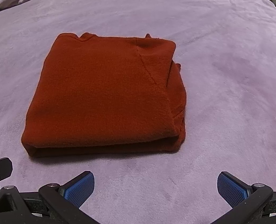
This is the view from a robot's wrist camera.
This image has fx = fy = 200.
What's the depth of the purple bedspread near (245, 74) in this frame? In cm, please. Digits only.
32.3
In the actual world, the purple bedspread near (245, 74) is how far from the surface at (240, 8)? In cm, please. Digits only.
31.7
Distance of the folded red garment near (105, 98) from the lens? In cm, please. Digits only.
25.5
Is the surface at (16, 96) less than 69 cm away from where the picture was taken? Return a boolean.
True
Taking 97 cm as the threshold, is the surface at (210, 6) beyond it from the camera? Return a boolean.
False
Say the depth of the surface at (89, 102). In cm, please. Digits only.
25.3
